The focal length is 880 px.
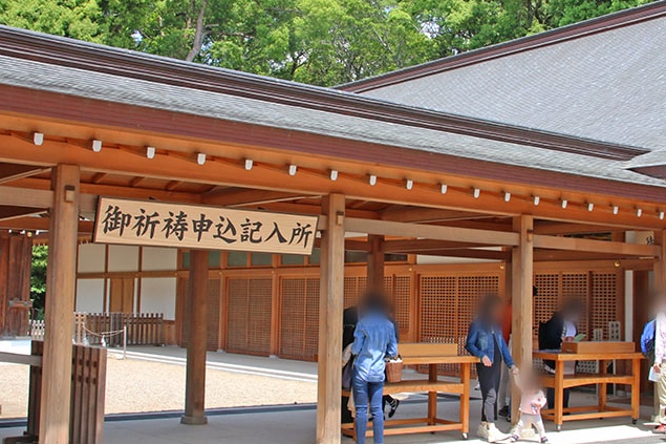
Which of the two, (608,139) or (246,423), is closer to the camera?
(246,423)

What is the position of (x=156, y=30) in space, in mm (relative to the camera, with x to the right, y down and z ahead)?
(-6819, -7395, 34533)

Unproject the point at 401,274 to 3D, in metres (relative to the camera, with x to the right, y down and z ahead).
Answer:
(1.36, 1.04, 17.55)

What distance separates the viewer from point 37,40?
9.36 meters

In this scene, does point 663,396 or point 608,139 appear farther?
point 608,139

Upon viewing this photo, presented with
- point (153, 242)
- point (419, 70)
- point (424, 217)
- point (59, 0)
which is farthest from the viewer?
point (59, 0)

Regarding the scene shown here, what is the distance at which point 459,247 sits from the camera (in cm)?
1220

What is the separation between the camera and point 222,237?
24.7 feet

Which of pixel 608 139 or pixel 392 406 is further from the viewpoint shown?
pixel 608 139

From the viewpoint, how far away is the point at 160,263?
78.5 feet

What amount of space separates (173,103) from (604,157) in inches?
283

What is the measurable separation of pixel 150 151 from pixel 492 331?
4411mm

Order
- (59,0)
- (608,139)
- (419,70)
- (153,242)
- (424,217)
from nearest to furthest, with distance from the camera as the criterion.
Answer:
(153,242)
(424,217)
(608,139)
(419,70)
(59,0)

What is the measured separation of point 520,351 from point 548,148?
3395 millimetres

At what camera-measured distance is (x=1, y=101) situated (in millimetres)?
5784

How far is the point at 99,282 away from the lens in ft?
87.9

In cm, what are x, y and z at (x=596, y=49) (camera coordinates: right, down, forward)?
(549, -359, 1827)

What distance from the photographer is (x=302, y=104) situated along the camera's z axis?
1057 cm

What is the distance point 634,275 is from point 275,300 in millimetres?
8898

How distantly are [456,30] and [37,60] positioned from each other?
27191 millimetres

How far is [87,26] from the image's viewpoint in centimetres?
3093

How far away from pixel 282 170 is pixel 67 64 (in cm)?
302

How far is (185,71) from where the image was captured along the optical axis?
1009 cm
